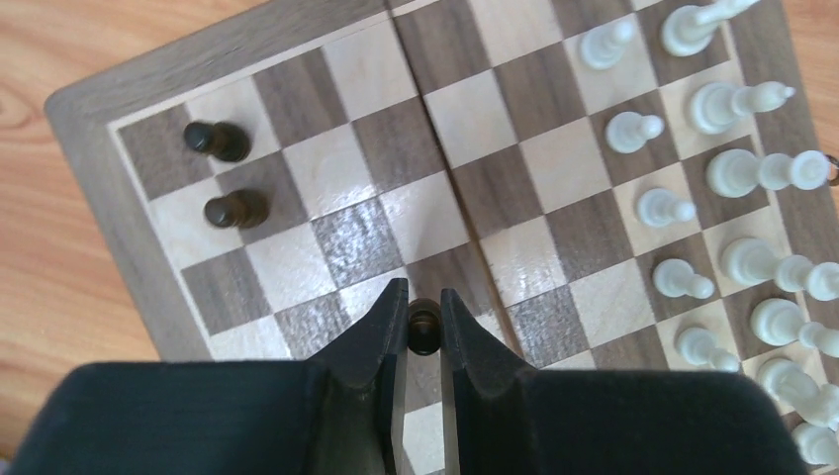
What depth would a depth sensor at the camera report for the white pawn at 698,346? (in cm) I'd estimate 17.4 cm.
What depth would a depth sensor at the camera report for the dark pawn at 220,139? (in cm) I'd estimate 14.9 cm.
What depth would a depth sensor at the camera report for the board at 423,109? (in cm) I'd estimate 16.8 cm.
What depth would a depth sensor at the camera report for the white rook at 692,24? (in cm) I'd estimate 14.9 cm.
